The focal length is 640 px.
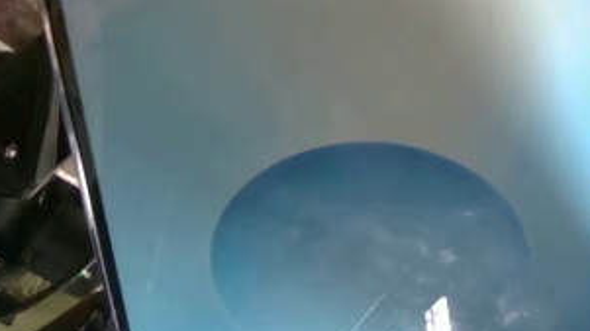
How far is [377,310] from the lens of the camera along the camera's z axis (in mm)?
88

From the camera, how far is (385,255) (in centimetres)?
8.3

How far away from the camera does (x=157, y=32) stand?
0.231ft

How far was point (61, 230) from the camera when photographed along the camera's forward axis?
46.2cm

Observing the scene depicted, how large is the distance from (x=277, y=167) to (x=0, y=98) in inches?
12.09

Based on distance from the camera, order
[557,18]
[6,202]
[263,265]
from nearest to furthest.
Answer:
[557,18] → [263,265] → [6,202]

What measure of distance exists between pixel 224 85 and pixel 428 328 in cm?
4.4

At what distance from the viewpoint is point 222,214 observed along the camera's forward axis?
0.08m

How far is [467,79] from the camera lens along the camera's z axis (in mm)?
69

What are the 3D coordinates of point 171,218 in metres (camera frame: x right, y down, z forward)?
(-0.015, 0.006, 0.083)

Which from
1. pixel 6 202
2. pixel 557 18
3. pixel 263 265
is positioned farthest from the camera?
pixel 6 202

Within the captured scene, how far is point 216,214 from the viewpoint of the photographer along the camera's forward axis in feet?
0.27

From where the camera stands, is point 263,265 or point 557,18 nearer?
point 557,18

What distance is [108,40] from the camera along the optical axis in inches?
2.81

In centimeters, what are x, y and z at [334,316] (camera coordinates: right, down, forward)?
(0.6, 2.0, 8.9)

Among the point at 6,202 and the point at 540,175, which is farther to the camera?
the point at 6,202

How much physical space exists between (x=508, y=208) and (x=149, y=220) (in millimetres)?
45

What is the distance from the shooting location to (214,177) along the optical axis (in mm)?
79

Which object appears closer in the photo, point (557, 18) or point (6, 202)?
point (557, 18)

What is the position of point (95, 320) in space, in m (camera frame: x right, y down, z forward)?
(-0.025, 0.019, 0.086)

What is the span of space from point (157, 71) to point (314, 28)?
1.8cm
